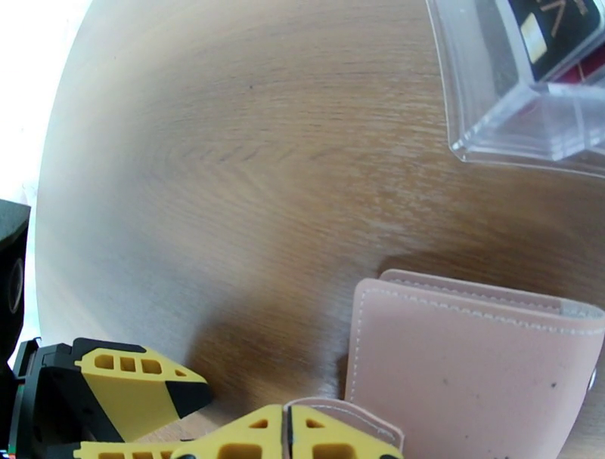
Q1. I need to know: is pixel x=274, y=365 over 60 millimetres from the camera?
A1. Yes

Q2. Is pixel x=99, y=293 further away from the camera than pixel x=370, y=138?
A2. Yes

Q3. Quick one: depth of pixel x=394, y=123? Tell me briefly.
A3. It's 93 millimetres away.

Q4. In terms of depth, which comes first from the camera: pixel x=529, y=194 or pixel x=334, y=297? Tell me briefly.
A4. Pixel x=529, y=194 is nearer.

Q5. what depth is pixel x=342, y=170 at
Tell me briefly.
A5. Close to 103 millimetres.

Q6. Determine the distance from pixel x=342, y=170 to pixel x=334, y=297. Tell me briefly.
A6. Roughly 42 millimetres.

